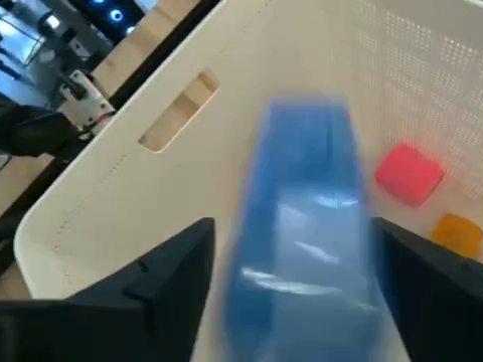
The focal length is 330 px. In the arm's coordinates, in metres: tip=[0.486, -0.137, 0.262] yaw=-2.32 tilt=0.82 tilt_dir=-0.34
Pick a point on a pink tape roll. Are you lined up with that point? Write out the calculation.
Pink tape roll: pixel (409, 173)
Spot straight below the gripper: (376, 285)
Error right in the picture ≈ 0.046 m
Error up in the picture ≈ 0.100 m
Picture right, in the arm's axes = (cos(yaw), sin(yaw)) = (cos(-2.32), sin(-2.32)) = (-0.681, -0.732)
Picture up, in the arm's axes = (-sin(yaw), cos(yaw)) = (0.732, -0.681)
Move = error right × picture right + error up × picture up = 0.046 × (-0.681, -0.732) + 0.100 × (0.732, -0.681) = (0.042, -0.102) m
Goal = tip + move = (0.486, -0.137) + (0.042, -0.102) = (0.528, -0.239) m
Length of the move = √(0.042² + (-0.102)²) = 0.110 m
Lined up (within 0.02 m)? 0.110 ≥ 0.02, so no
